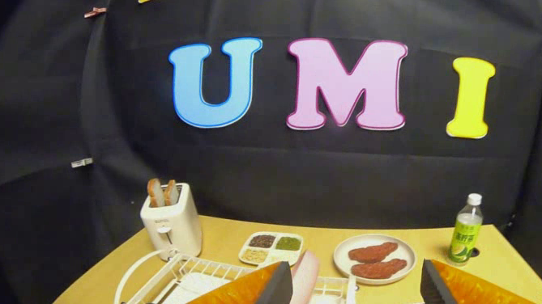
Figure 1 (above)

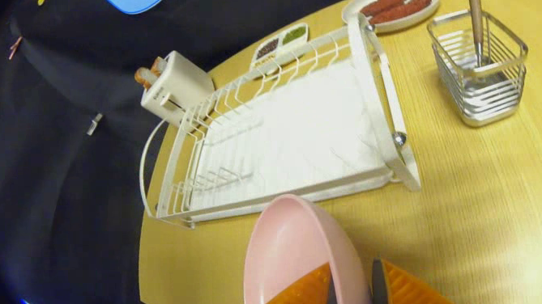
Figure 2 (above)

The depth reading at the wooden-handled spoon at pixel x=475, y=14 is 167 mm.
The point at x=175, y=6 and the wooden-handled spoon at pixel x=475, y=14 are 761 mm apart.
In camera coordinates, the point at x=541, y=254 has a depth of 116 mm.
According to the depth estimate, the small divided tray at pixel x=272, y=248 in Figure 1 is 644 mm from the camera.
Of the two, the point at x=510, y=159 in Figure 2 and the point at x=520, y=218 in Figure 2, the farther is the point at x=510, y=159 in Figure 2.
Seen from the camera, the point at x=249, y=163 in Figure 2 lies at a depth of 427 mm.
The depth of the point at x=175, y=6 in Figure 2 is 634 mm.
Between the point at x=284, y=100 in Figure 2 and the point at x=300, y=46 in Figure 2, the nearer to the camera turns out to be the point at x=300, y=46 in Figure 2.
